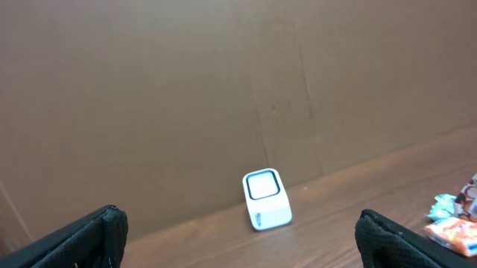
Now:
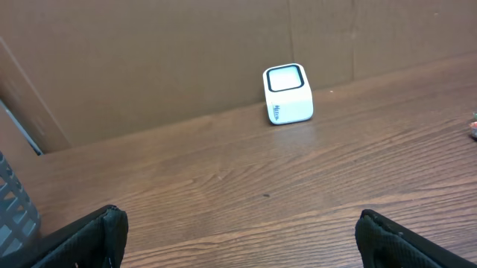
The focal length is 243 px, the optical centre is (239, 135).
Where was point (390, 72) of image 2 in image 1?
[352, 165]
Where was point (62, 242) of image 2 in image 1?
on the gripper
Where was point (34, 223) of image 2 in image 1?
out of view
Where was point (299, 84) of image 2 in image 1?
[276, 191]
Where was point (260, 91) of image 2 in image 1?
[240, 193]
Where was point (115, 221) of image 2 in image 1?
on the gripper
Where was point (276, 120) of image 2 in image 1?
[259, 226]
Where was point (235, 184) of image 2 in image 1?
out of view
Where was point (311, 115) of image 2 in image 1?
[290, 219]
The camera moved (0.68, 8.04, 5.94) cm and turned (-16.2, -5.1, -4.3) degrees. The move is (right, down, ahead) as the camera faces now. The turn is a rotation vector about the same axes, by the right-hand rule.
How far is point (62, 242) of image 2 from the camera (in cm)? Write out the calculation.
Same point in image 1: it moves with the camera, so can't triangulate
Estimated depth ~ 6.5 cm
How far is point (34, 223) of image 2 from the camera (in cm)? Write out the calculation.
Same point in image 1: out of view, so can't triangulate
Estimated depth ~ 32.4 cm
